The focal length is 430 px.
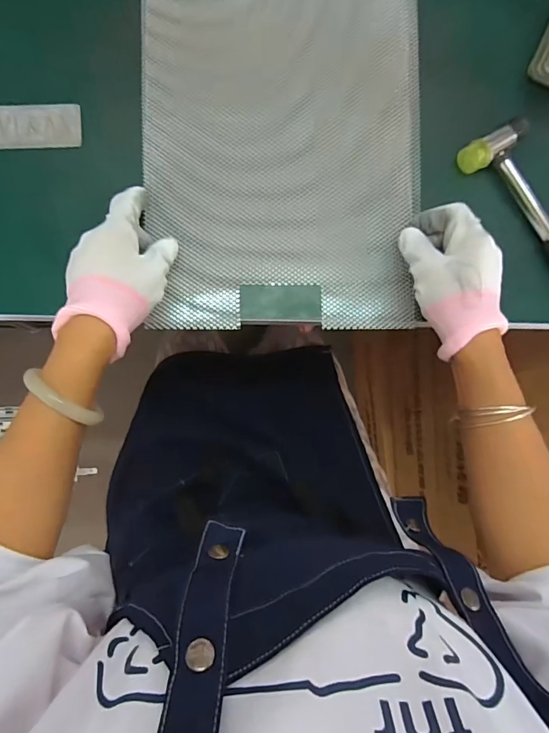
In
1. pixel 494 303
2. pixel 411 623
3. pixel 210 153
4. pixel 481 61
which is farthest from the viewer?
pixel 481 61

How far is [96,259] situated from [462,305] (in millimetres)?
278

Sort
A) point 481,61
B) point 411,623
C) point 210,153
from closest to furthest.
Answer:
point 411,623, point 210,153, point 481,61

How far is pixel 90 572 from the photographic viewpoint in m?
0.29

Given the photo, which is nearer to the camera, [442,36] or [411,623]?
[411,623]

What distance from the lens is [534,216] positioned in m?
0.43

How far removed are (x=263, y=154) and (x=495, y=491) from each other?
0.35 metres

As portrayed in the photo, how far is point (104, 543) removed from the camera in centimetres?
53.1

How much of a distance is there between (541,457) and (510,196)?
9.66 inches

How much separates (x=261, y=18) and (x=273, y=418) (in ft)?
1.36

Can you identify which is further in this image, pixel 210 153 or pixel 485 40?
pixel 485 40

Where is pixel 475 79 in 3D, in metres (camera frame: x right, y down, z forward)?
(0.195, -0.282, 0.461)

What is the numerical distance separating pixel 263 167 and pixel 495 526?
37.0 centimetres

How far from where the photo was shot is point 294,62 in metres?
0.42

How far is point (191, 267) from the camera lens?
39.2cm

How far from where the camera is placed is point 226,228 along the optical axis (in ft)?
1.34

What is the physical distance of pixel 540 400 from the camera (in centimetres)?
55.3

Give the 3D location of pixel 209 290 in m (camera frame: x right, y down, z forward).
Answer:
(-0.061, -0.068, 0.395)

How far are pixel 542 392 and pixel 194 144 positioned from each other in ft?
1.59

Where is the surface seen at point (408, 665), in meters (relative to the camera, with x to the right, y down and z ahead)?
(0.066, 0.151, 0.217)

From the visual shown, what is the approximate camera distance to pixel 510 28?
46.2 cm

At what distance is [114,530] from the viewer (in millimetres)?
545

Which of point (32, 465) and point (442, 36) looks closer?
point (32, 465)
